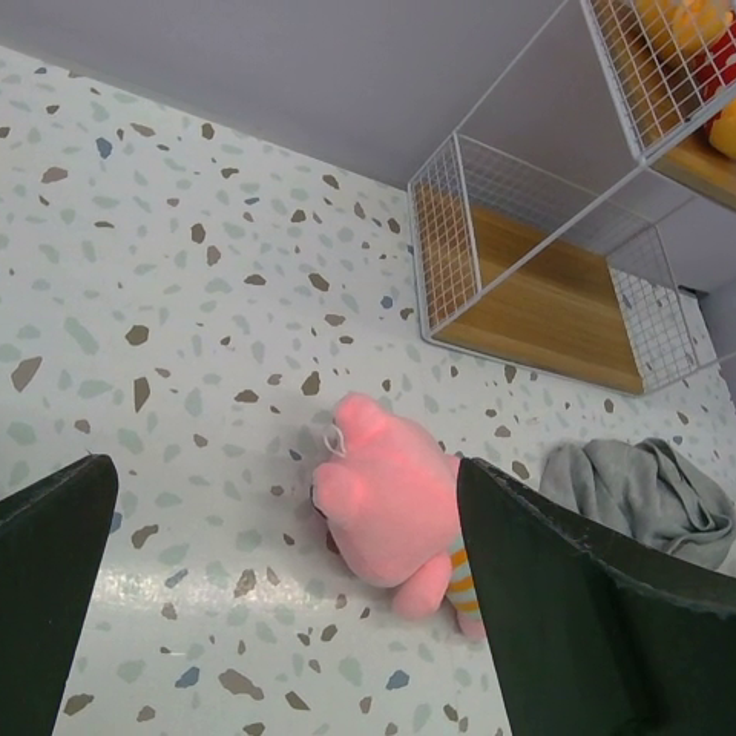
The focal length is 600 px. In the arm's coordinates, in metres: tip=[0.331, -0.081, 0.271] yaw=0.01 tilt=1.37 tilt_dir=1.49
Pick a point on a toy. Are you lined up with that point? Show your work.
Toy: pixel (385, 494)
Going straight down, the gripper lands at: (112, 605)
Error right in the picture ≈ 0.145 m
Error up in the picture ≈ 0.065 m
Picture right, in the arm's axes = (cos(yaw), sin(yaw)) = (cos(0.01), sin(0.01)) = (1.000, 0.010)
Picture up, in the arm's axes = (-sin(yaw), cos(yaw)) = (-0.010, 1.000)
Move = error right × picture right + error up × picture up = 0.145 × (1.000, 0.010) + 0.065 × (-0.010, 1.000) = (0.144, 0.066) m
Target = tip + move = (0.331, -0.081) + (0.144, 0.066) = (0.475, -0.015) m
Length of the move = √(0.144² + 0.066²) = 0.158 m
Lined up (within 0.02 m)? 0.158 ≥ 0.02, so no
